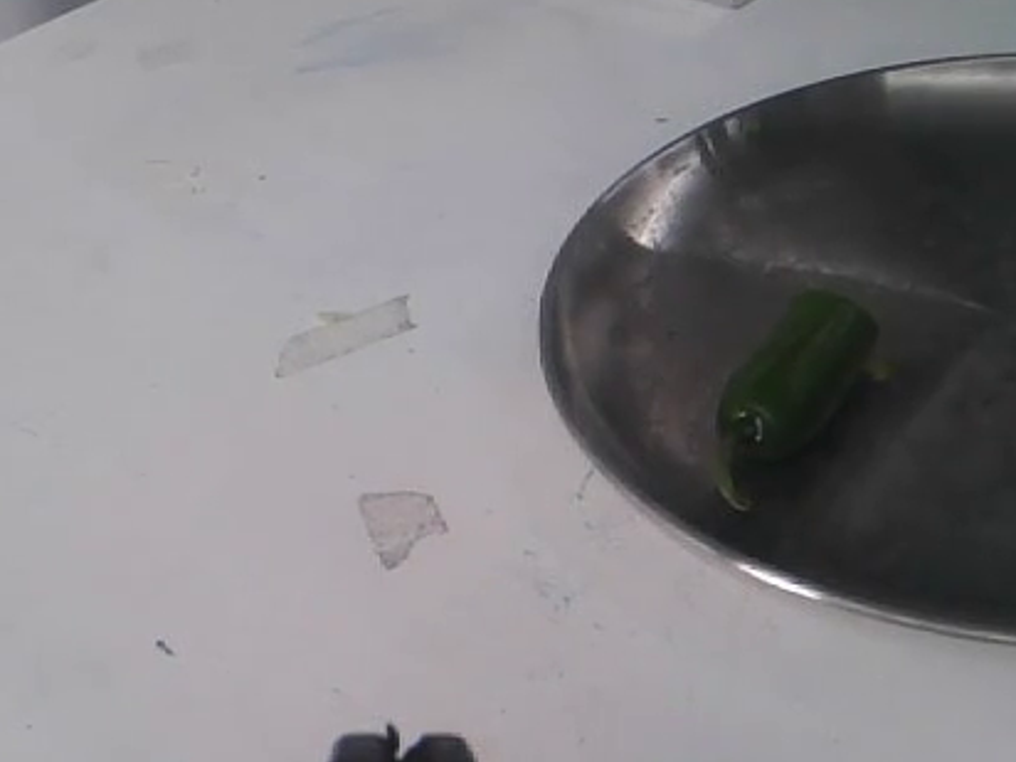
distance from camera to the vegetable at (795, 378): 306mm
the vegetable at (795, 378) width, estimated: 25mm
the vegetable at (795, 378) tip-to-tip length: 59mm
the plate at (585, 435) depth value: 328mm
